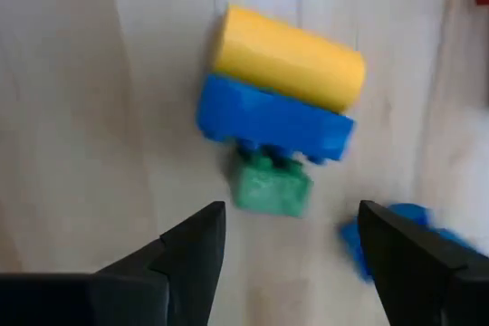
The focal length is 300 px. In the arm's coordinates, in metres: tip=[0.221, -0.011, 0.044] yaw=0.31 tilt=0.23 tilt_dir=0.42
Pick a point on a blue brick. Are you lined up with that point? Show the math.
Blue brick: pixel (273, 119)
Where the gripper would land: (265, 175)
Error right in the picture ≈ 0.000 m
Error up in the picture ≈ 0.032 m
Picture right, in the arm's axes = (cos(yaw), sin(yaw)) = (cos(0.31), sin(0.31)) = (0.952, 0.305)
Picture up, in the arm's axes = (-sin(yaw), cos(yaw)) = (-0.305, 0.952)
Move = error right × picture right + error up × picture up = 0.000 × (0.952, 0.305) + 0.032 × (-0.305, 0.952) = (-0.010, 0.030) m
Goal = tip + move = (0.221, -0.011) + (-0.010, 0.030) = (0.211, 0.019) m
Length of the move = √((-0.010)² + 0.030²) = 0.032 m
Lined up (within 0.02 m)? 0.032 ≥ 0.02, so no
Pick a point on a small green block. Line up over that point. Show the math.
Small green block: pixel (272, 186)
Where the gripper would land: (265, 175)
Error right in the picture ≈ 0.004 m
Error up in the picture ≈ -0.007 m
Picture right, in the arm's axes = (cos(yaw), sin(yaw)) = (cos(0.31), sin(0.31)) = (0.952, 0.305)
Picture up, in the arm's axes = (-sin(yaw), cos(yaw)) = (-0.305, 0.952)
Move = error right × picture right + error up × picture up = 0.004 × (0.952, 0.305) + (-0.007) × (-0.305, 0.952) = (0.006, -0.005) m
Goal = tip + move = (0.221, -0.011) + (0.006, -0.005) = (0.227, -0.016) m
Length of the move = √(0.006² + (-0.005)²) = 0.008 m
Lined up to begin with (within 0.02 m)? 0.008 < 0.02, so yes
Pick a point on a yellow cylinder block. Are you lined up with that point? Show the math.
Yellow cylinder block: pixel (286, 59)
Where the gripper would land: (265, 175)
Error right in the picture ≈ 0.005 m
Error up in the picture ≈ 0.054 m
Picture right, in the arm's axes = (cos(yaw), sin(yaw)) = (cos(0.31), sin(0.31)) = (0.952, 0.305)
Picture up, in the arm's axes = (-sin(yaw), cos(yaw)) = (-0.305, 0.952)
Move = error right × picture right + error up × picture up = 0.005 × (0.952, 0.305) + 0.054 × (-0.305, 0.952) = (-0.012, 0.053) m
Goal = tip + move = (0.221, -0.011) + (-0.012, 0.053) = (0.209, 0.042) m
Length of the move = √((-0.012)² + 0.053²) = 0.054 m
Lined up (within 0.02 m)? 0.054 ≥ 0.02, so no
